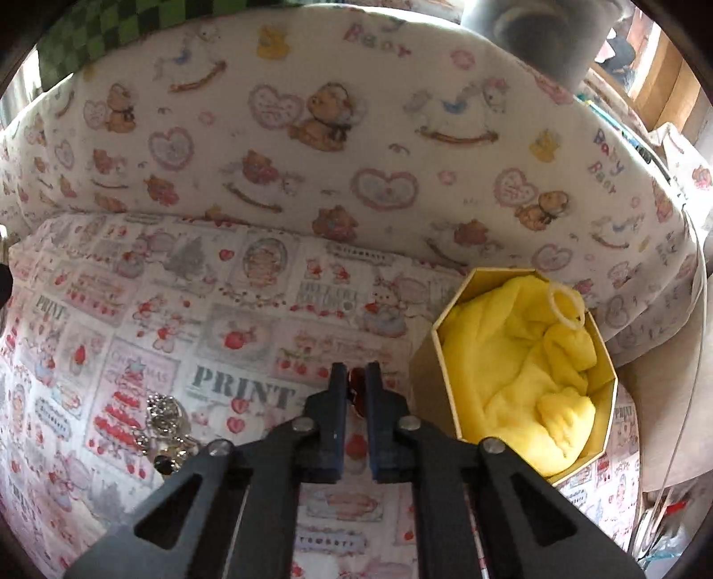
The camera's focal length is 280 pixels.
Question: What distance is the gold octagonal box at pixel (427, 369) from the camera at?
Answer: 0.118 m

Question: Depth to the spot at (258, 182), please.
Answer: 0.143 m

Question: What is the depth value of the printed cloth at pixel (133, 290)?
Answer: 0.133 m

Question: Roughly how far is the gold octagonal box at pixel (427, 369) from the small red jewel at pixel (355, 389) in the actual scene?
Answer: 0.034 m

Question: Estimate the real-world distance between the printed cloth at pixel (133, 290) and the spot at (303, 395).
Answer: 0.128 m

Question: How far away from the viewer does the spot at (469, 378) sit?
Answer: 0.112 m

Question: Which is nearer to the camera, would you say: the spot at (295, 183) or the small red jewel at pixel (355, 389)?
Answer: the small red jewel at pixel (355, 389)

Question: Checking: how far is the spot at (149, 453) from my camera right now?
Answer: 0.092 m

